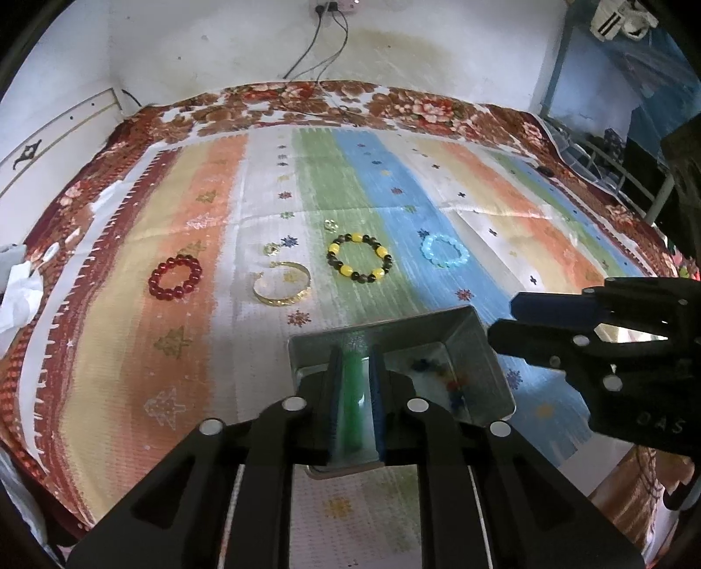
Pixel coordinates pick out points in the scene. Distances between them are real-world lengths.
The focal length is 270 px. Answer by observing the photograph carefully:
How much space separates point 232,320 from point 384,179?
37.3cm

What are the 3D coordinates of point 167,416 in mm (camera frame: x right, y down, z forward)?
(-160, 108, 168)

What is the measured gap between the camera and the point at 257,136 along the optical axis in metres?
0.582

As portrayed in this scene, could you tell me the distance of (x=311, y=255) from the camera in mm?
324

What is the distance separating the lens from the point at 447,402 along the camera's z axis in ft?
0.687

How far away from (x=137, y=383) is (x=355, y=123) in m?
0.838

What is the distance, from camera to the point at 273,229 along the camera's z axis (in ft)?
1.136

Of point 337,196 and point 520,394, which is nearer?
point 520,394

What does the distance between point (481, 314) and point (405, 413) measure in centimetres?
24.3

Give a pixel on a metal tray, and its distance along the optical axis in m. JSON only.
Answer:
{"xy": [381, 324], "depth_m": 0.179}

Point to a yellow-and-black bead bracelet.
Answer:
(334, 250)

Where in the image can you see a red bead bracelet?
[151,279]

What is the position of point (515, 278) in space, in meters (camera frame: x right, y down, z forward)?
(0.224, -0.014, 0.331)

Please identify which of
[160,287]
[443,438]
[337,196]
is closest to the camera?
[443,438]

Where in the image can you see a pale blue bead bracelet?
[444,263]

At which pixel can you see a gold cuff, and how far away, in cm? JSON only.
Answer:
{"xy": [281, 301], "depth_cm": 26.8}

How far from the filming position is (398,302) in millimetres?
291

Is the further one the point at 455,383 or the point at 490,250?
the point at 490,250

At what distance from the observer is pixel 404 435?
69 millimetres

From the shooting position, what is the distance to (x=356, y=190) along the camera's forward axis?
43.7cm

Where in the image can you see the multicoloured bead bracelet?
(448, 380)

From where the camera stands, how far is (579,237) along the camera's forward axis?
0.487 metres

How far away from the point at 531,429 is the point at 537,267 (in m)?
0.277
